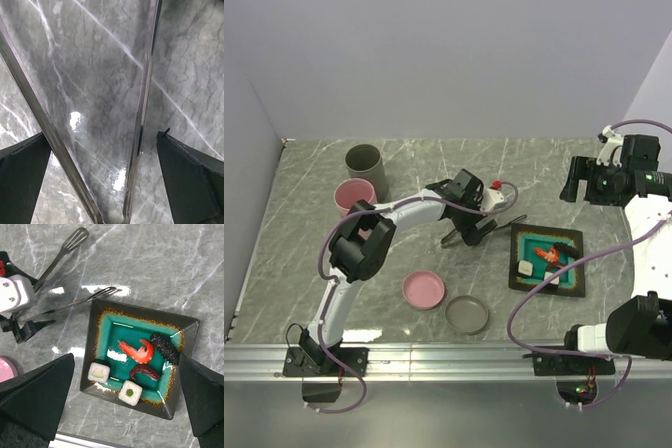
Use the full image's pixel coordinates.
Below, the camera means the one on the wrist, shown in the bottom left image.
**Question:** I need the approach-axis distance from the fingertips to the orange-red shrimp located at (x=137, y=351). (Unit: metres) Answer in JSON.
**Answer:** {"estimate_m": 0.126}

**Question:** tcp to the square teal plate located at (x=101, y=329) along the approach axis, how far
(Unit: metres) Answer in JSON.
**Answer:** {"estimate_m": 0.167}

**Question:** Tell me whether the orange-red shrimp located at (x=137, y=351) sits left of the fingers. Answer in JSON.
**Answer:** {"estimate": false}

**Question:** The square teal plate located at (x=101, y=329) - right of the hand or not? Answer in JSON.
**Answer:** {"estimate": false}

